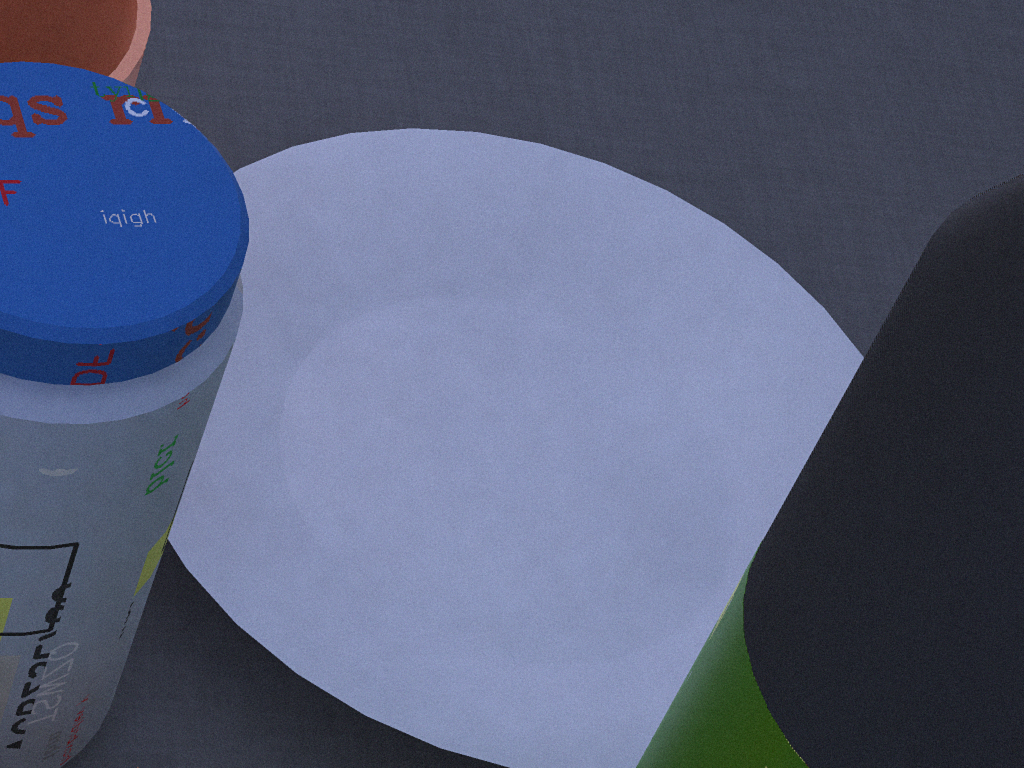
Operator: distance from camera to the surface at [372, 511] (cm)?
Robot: around 73.1 centimeters
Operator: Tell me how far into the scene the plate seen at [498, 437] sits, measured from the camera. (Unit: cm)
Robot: around 75.8 centimeters
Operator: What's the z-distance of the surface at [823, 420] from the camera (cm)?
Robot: around 78.0 centimeters
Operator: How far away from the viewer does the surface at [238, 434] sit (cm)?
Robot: around 72.8 centimeters
